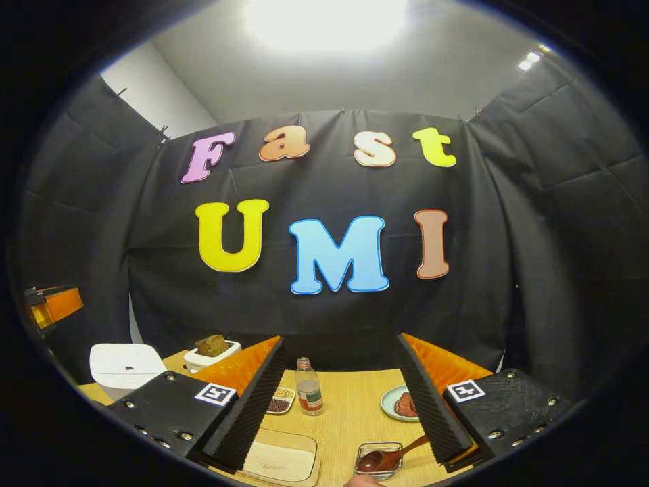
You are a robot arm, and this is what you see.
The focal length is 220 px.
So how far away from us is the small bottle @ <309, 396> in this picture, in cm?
about 41.2 cm

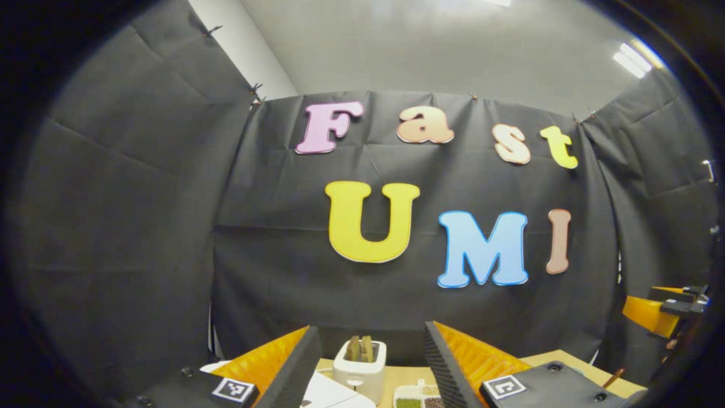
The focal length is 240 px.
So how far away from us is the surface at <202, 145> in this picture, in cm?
about 86.3 cm

